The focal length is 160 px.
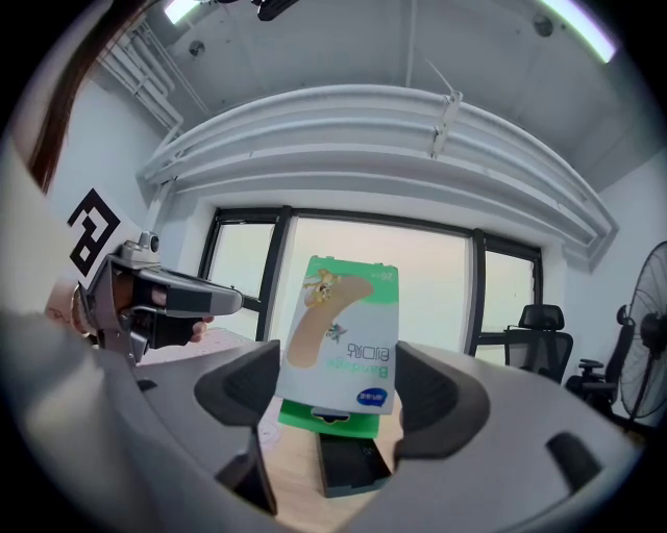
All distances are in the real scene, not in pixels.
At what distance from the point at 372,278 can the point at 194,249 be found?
76.94 inches

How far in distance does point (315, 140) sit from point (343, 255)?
0.873 meters

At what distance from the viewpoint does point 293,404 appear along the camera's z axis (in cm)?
7.2

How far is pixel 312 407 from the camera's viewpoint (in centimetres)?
7.1

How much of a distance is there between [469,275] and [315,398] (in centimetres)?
155.5

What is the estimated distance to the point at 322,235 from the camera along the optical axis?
4.474 feet

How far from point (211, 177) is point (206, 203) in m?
0.286

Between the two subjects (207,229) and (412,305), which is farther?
(207,229)

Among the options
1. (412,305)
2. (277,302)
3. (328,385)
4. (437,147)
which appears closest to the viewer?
(328,385)

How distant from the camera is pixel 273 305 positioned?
128.9cm

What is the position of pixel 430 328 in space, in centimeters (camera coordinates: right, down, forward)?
(76.3, 49.8, 111.3)

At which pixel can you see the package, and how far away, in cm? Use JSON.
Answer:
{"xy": [341, 340], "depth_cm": 8.8}

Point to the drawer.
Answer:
(349, 464)

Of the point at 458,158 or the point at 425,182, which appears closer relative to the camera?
the point at 458,158

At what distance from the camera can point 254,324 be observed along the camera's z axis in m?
1.251

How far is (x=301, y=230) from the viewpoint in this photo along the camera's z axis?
1402 mm

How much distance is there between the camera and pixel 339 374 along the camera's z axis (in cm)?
7.9

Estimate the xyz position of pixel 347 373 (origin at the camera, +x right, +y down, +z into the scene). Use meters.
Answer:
(0.006, 0.060, 0.079)

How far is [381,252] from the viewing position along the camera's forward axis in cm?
127.0
